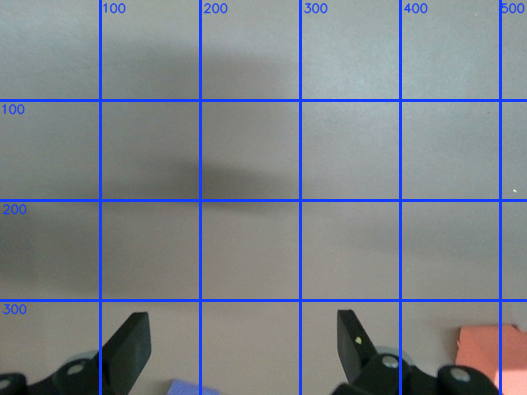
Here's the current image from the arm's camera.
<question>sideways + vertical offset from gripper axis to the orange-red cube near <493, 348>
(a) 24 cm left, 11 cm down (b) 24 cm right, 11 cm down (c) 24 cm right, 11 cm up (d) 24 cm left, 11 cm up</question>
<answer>b</answer>
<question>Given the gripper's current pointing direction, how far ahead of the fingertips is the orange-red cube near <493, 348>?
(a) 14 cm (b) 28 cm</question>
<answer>a</answer>
